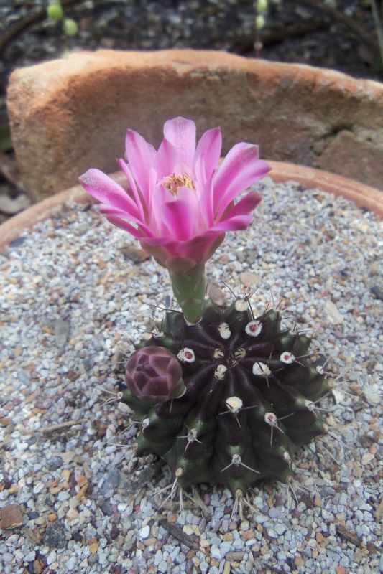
[request] From this photo, how wide is the cactus crown?
[reply] roughly 2.3 inches
[request] How wide does the hand have to open to take the purple flower bud near (154, 374)?
[reply] roughly 0.6 inches
